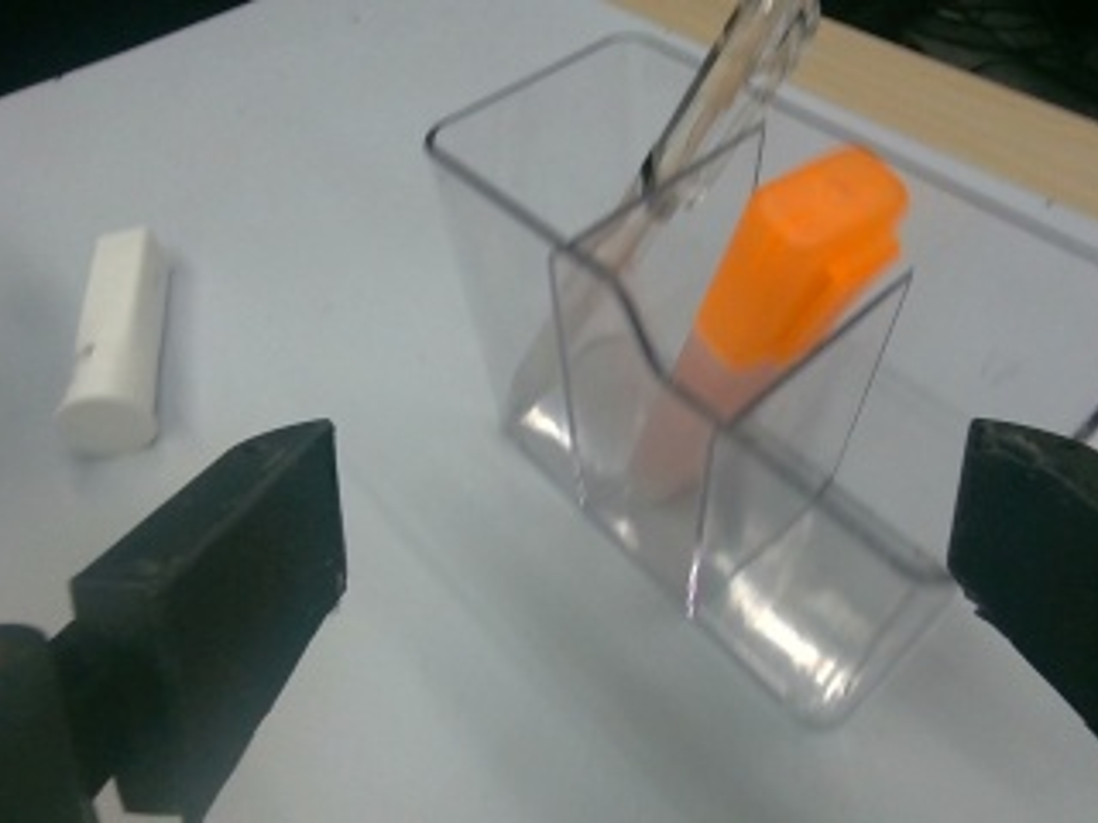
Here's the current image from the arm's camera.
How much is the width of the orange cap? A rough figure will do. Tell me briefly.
Close to 2 centimeters.
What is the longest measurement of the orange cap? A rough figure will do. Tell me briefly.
Probably 4 centimeters.
